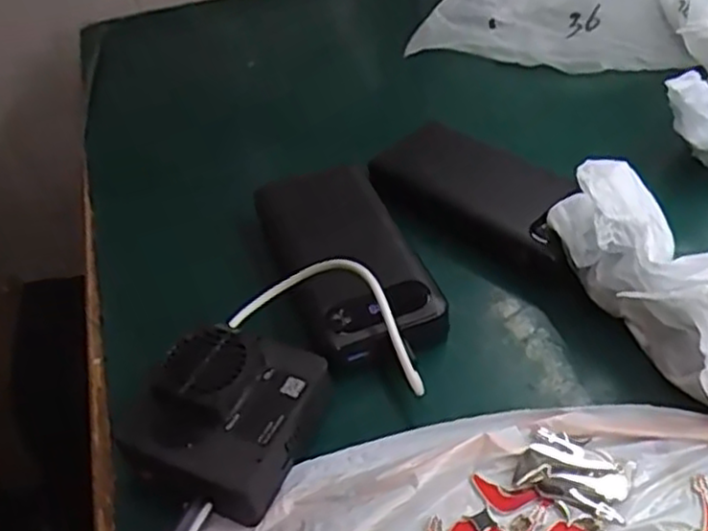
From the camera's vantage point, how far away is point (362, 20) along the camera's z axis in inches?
31.52

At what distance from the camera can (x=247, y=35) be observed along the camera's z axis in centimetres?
85.9

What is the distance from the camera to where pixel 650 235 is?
344 millimetres

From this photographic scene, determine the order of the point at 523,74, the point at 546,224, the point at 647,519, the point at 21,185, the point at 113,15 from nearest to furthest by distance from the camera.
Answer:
1. the point at 647,519
2. the point at 546,224
3. the point at 523,74
4. the point at 113,15
5. the point at 21,185

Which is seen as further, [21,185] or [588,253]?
[21,185]

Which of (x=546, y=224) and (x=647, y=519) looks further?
(x=546, y=224)

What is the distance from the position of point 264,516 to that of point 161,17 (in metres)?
0.661

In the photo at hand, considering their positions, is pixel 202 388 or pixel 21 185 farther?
pixel 21 185

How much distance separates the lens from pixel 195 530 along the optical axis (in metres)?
0.326

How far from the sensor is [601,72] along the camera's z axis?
57.2cm

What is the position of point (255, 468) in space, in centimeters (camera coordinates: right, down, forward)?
(-4.2, 8.8, 31.8)

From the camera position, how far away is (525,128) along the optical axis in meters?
0.597

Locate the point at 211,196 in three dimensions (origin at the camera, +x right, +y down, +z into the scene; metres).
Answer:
(-0.187, -0.092, 0.977)

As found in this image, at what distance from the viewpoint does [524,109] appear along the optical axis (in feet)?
1.980

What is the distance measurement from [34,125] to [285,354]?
0.675m

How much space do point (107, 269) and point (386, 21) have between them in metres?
0.545

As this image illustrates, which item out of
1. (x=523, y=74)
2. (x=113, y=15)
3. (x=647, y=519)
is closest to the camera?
(x=647, y=519)

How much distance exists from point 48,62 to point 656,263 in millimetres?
702

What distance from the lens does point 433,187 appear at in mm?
493

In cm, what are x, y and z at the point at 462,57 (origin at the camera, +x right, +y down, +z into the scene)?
(9.4, -18.1, 62.4)

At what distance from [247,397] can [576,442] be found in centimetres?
15.5

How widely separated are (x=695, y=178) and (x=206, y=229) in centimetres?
70.5

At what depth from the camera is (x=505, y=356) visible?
0.384m
